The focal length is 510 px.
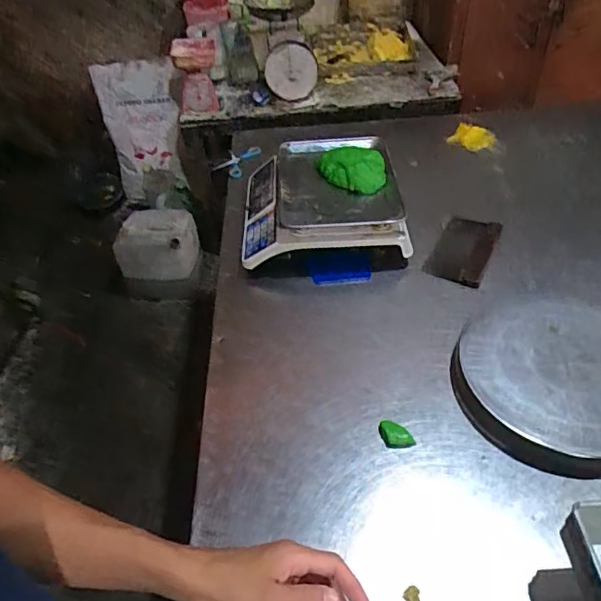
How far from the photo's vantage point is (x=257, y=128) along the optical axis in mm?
1581

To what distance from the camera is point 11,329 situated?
194.8cm

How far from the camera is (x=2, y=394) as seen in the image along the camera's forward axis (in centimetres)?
180.3

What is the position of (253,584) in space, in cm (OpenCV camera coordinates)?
(-4.0, 23.8, 42.8)

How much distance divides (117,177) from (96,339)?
0.93 m

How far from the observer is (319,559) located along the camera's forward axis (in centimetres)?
45.7

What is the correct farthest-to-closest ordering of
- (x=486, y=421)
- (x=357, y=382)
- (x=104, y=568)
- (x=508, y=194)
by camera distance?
1. (x=508, y=194)
2. (x=357, y=382)
3. (x=486, y=421)
4. (x=104, y=568)

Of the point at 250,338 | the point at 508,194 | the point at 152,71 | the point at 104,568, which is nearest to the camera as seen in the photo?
the point at 104,568

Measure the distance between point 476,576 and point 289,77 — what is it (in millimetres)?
1622

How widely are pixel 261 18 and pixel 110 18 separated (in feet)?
3.36

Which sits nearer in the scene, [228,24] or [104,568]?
[104,568]

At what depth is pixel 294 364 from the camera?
0.86 metres

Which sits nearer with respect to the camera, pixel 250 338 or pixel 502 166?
pixel 250 338

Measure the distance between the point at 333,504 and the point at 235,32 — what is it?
180.4cm

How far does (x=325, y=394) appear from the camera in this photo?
814 mm

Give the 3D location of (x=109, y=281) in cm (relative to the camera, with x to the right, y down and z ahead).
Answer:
(-80.9, -7.9, 215.2)

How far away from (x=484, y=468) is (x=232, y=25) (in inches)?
72.76

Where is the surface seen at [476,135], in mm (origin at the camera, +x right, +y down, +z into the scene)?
(464, -434, 1339)

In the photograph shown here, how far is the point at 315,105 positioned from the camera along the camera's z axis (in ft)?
5.97

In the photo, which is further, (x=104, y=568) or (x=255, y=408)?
(x=255, y=408)

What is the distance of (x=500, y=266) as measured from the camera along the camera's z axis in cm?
96.7

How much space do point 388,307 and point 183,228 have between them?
132.3cm

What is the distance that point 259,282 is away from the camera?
1.01 m
